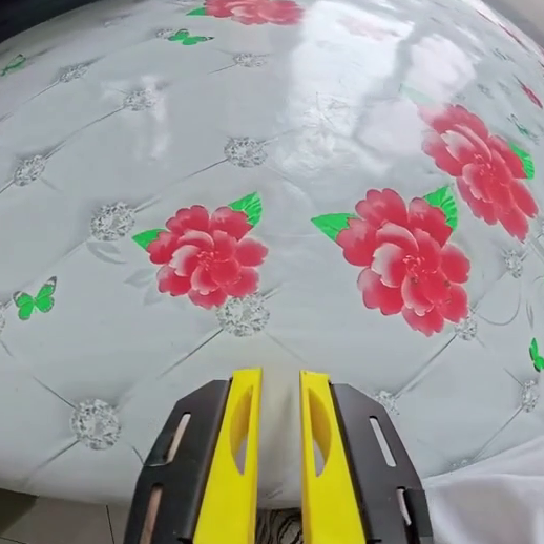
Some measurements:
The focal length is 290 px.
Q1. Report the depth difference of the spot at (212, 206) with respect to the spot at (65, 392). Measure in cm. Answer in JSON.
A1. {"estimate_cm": 7}

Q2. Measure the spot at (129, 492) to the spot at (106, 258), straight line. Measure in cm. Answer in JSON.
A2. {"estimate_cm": 17}

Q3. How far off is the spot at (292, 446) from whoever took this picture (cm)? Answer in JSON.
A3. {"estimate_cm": 17}

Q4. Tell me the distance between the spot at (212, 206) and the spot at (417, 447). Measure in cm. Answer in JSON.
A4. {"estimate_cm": 25}

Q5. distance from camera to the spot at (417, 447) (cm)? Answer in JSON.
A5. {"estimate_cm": 18}

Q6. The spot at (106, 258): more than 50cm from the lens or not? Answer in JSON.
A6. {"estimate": false}

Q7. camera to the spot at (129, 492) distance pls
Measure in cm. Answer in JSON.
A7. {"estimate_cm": 14}

